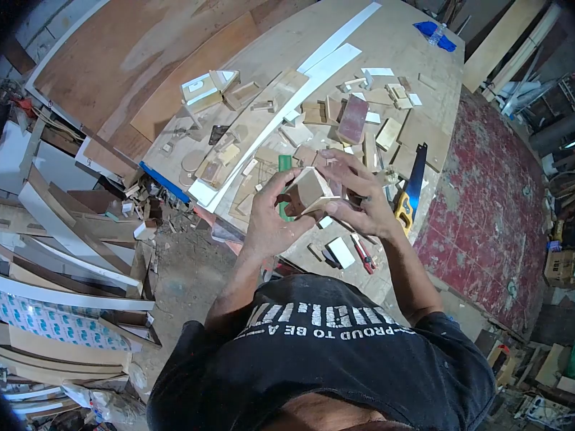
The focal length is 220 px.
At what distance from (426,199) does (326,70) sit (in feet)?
2.356

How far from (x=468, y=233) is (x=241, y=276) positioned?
1.925 metres

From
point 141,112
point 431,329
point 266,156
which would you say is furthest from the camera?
point 141,112

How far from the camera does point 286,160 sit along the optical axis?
2.579 feet

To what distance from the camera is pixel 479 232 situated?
55.62 inches

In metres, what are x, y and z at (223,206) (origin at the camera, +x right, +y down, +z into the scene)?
(-0.227, -0.032, 0.769)

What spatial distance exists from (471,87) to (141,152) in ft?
10.599

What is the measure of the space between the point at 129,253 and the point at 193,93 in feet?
4.381

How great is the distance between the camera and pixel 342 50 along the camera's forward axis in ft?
2.835

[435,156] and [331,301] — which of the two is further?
[435,156]

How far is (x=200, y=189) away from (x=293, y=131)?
401 millimetres

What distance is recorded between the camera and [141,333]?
1.271 metres

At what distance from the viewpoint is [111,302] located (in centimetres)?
114.3

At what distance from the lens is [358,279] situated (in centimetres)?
73.8

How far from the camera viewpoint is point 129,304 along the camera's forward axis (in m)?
1.230

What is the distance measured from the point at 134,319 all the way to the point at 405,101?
7.305ft

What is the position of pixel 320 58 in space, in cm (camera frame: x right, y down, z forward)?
(14.6, -75.8, 85.7)

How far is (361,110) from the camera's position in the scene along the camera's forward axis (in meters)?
0.785

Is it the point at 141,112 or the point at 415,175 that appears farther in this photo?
the point at 141,112

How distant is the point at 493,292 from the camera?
4.366 feet

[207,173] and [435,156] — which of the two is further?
[435,156]

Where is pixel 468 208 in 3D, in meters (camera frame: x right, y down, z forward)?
(1.557, -0.081, 1.441)

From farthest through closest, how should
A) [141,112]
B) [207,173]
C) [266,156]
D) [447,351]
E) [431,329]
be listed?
[141,112]
[266,156]
[207,173]
[431,329]
[447,351]
